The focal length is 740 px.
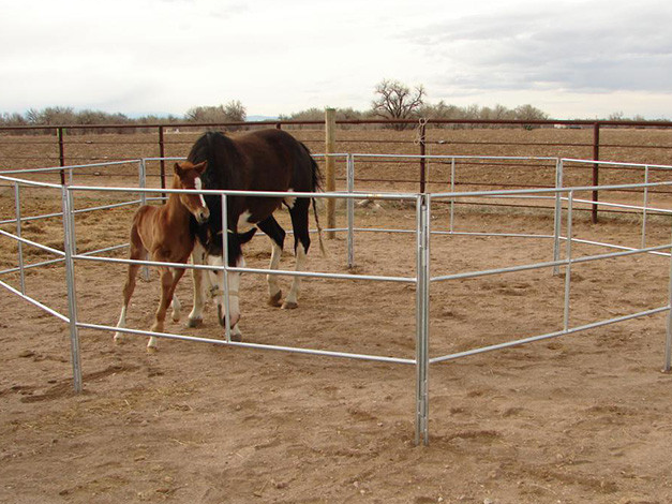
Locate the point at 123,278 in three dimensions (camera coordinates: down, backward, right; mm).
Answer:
(281, -7918, -2256)

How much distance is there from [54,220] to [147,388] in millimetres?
8495

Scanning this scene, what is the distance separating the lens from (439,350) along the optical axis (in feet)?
17.3

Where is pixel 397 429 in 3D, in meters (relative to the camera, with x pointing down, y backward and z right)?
(0.94, -3.87, 0.32)

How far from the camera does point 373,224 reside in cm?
1162

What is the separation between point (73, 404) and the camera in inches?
172

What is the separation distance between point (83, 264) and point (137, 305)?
7.78ft

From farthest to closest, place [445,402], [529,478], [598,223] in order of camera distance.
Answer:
[598,223] → [445,402] → [529,478]

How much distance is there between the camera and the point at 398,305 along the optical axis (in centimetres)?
659

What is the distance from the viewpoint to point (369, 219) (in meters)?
12.2

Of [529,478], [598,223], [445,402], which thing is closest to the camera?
[529,478]

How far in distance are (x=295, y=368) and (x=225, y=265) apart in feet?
3.72

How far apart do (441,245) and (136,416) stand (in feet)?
20.5

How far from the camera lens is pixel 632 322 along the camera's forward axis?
19.5 feet

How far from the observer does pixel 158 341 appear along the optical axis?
557cm

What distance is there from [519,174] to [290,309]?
14.4 meters

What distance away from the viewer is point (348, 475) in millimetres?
3357

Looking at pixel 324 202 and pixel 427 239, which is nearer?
pixel 427 239

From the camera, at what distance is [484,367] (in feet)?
16.0

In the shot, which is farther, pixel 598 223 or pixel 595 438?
pixel 598 223

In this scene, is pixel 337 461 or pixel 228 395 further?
pixel 228 395

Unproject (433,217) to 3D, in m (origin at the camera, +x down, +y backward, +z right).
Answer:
(-0.62, -13.03, 1.73)

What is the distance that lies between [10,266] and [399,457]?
6245 millimetres
